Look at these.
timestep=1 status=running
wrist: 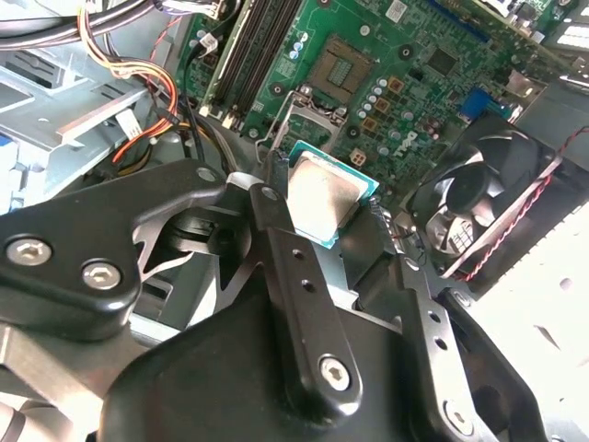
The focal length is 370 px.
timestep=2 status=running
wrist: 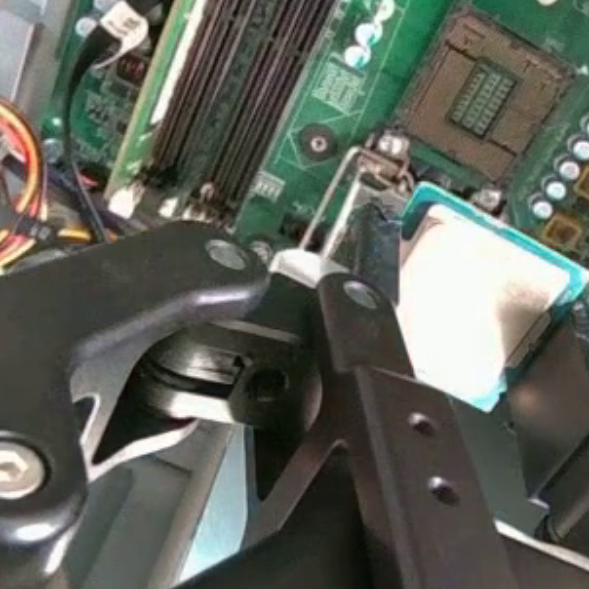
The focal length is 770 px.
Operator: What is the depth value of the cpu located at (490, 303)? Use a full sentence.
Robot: As far as I can tell, the cpu located at (490, 303) is 14.9 cm from the camera.
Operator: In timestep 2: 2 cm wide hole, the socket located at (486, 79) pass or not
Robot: nope
